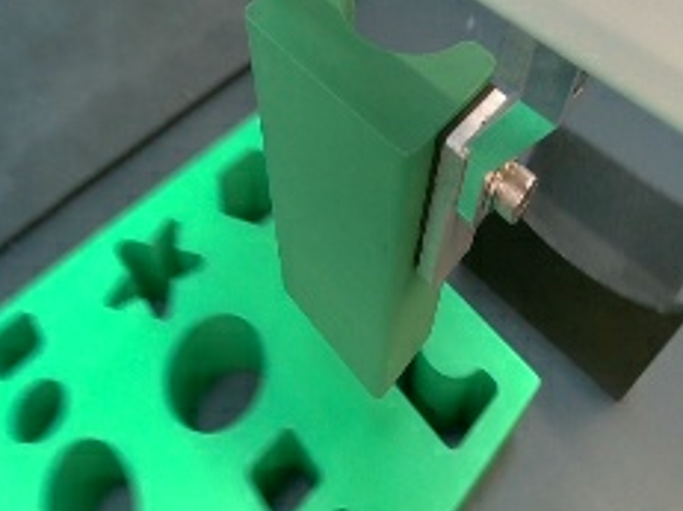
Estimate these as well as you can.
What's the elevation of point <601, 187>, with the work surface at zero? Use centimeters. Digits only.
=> 2.1
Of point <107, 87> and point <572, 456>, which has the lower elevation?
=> point <572, 456>
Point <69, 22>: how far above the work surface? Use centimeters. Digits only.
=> 7.2
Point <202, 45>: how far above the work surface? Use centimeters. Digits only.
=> 2.6
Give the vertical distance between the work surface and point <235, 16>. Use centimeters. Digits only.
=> 2.9
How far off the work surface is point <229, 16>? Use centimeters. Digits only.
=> 3.1
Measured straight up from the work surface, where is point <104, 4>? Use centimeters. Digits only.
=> 7.1
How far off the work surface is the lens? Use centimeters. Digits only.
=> 26.7
